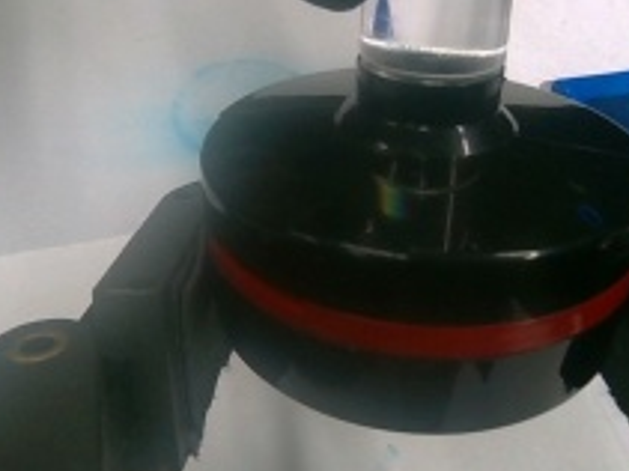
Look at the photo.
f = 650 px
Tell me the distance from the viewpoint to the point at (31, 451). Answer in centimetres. 5.5 centimetres
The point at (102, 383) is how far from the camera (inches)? 2.6 inches
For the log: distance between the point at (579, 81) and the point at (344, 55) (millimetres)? 76 millimetres
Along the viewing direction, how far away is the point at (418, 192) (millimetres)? 70 millimetres
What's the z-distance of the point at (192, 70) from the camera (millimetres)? 200 millimetres
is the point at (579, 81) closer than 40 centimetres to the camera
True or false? True
